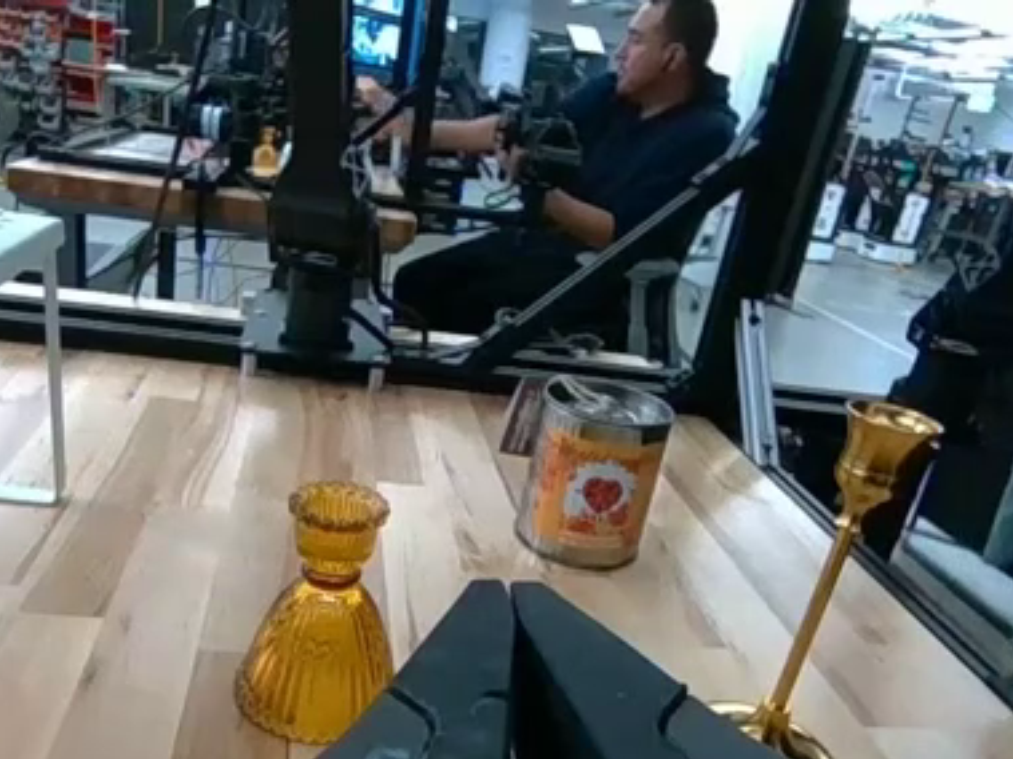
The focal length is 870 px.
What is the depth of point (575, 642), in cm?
8.6
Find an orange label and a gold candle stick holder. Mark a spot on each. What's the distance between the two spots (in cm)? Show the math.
Orange label: pixel (594, 471), depth ≈ 48.7 cm
Gold candle stick holder: pixel (891, 428), depth ≈ 29.9 cm
Gap across the image ≈ 6.9 cm
Depth gap = 48.7 - 29.9 = 18.8 cm
Distance = sqrt(gap across the image^2 + depth gap^2) = sqrt(6.9^2 + 18.8^2) = 20.0 cm
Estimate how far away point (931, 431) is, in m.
0.301
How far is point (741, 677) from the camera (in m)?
0.434
